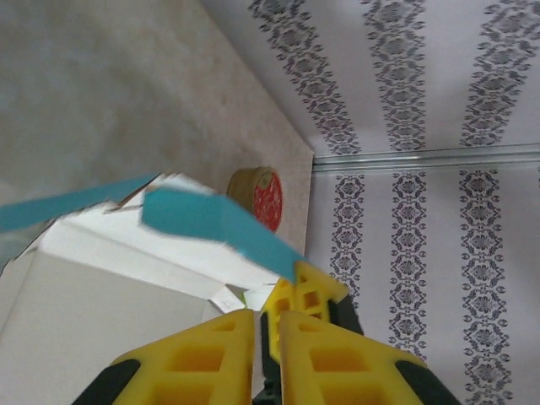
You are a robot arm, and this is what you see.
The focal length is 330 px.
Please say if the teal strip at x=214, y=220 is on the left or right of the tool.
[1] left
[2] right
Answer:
1
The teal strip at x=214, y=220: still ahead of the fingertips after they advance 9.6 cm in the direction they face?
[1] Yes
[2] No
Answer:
2
